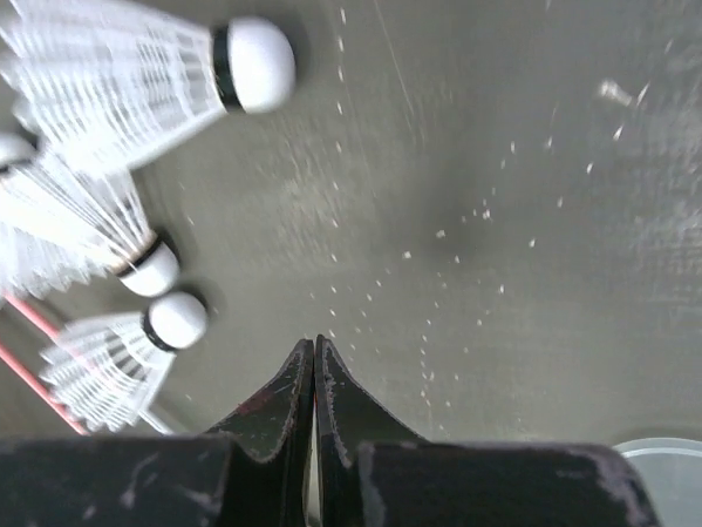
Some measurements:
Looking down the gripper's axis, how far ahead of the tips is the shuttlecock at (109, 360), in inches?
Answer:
Estimated 1.5in.
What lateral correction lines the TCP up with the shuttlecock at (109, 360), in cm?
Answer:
Estimate: 10.4cm left.
